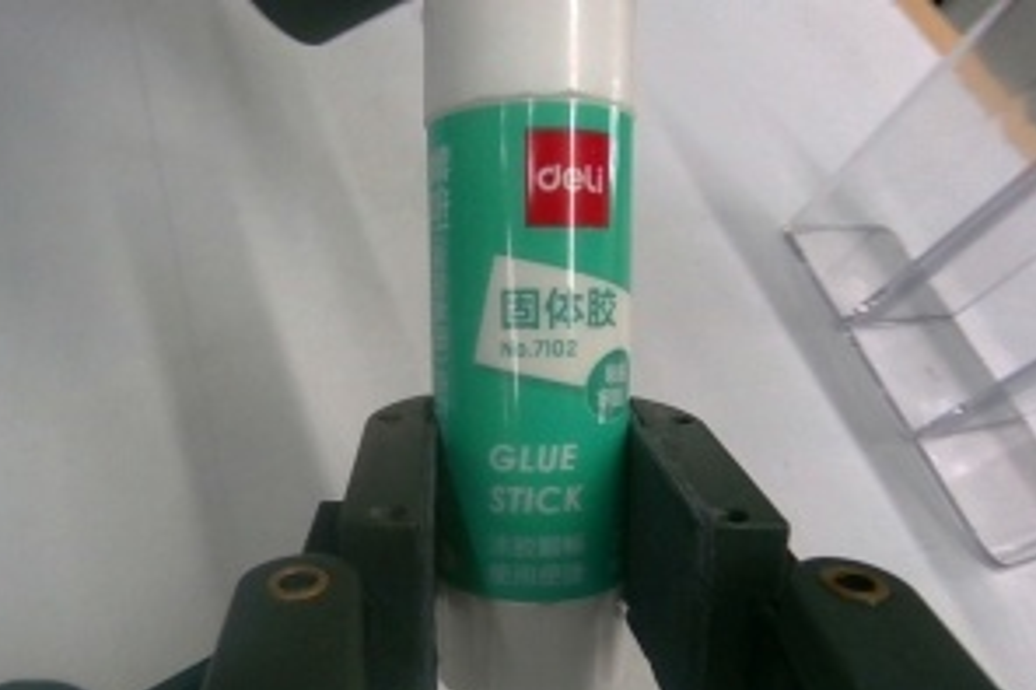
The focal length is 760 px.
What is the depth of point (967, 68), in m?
0.203
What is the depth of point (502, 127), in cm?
8.4
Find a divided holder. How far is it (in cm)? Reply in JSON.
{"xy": [999, 236], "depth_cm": 20.0}
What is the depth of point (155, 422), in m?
0.155
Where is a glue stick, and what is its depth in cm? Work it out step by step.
Location: (526, 61)
Edges: (435, 355), (628, 355)
Span in the image = 628 − 435 = 193 px
Physical span ≈ 2.3 cm
Depth = focal length × physical span ÷ span in the image = 760 × 2.3 ÷ 193 = 9.1 cm
